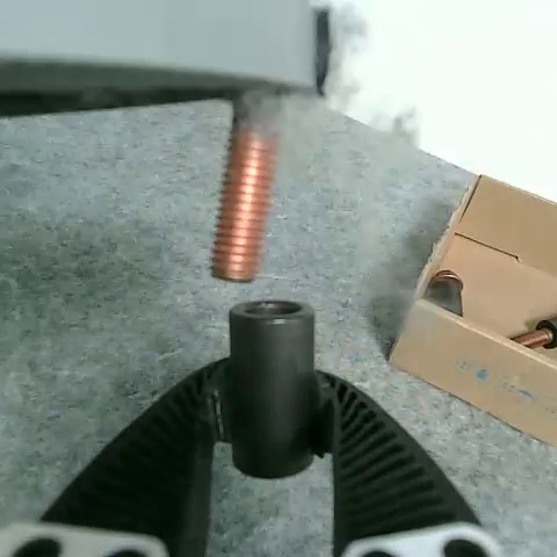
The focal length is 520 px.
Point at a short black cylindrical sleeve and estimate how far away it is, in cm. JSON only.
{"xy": [270, 376], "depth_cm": 11.2}
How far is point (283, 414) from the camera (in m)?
0.11
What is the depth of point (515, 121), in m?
0.44
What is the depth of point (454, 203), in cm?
43.3
